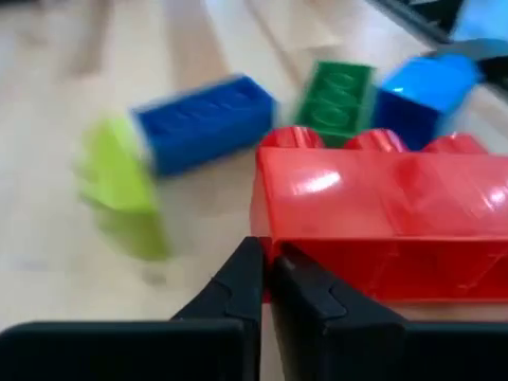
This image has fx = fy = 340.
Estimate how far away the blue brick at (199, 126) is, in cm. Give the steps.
Physical size ≈ 6.2 cm
Edge pixels: (149, 144), (274, 102)
Apparent size = sqrt((274 - 149)^2 + (144 - 102)^2) = 132 px
Depth = focal length * physical size / apparent size = 340 * 6.2 / 132 = 16.0 cm
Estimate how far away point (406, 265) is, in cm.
9.9
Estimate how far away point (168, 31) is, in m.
0.285
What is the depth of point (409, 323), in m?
0.035
